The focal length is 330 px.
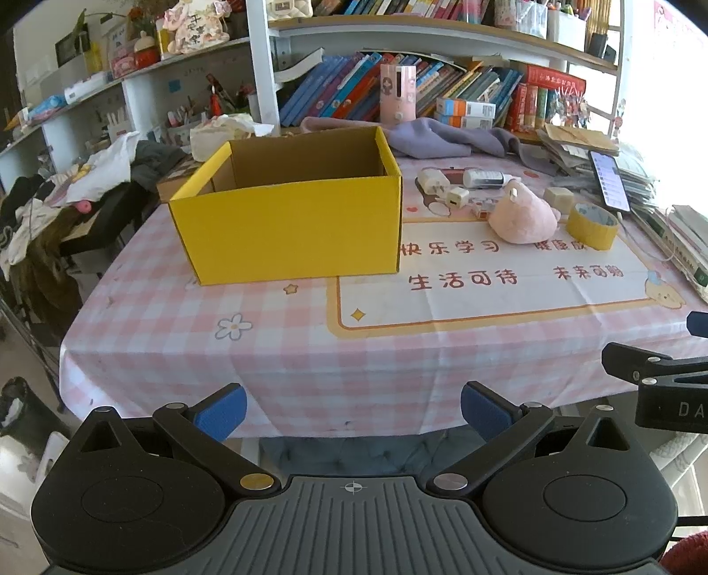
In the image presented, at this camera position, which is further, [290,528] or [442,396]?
[442,396]

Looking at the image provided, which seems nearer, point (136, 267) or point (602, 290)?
point (602, 290)

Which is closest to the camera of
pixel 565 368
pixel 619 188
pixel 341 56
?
pixel 565 368

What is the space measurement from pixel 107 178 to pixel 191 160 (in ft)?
0.712

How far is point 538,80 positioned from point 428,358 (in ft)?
2.859

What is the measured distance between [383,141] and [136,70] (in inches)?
29.66

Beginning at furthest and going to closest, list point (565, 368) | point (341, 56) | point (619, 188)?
1. point (341, 56)
2. point (619, 188)
3. point (565, 368)

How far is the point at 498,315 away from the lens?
1.046 ft

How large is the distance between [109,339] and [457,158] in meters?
0.718

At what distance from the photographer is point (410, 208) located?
0.479 metres

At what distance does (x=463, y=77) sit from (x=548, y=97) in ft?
0.961

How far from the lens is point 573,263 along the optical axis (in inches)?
14.91

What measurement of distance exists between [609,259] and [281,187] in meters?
0.464

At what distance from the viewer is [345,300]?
1.119ft

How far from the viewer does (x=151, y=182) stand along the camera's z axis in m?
0.622

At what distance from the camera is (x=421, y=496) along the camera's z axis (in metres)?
0.055

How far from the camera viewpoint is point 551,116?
0.657 metres

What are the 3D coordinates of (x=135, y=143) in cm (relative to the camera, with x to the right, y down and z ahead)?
(-52.8, -38.9, 58.8)

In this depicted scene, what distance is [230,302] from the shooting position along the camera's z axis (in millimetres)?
345

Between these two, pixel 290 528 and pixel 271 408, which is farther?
pixel 271 408

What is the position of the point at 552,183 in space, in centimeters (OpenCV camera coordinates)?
(41.4, -25.8, 57.1)

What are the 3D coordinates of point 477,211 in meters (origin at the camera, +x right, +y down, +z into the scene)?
(0.189, -0.146, 0.473)

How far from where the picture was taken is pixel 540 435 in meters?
0.075
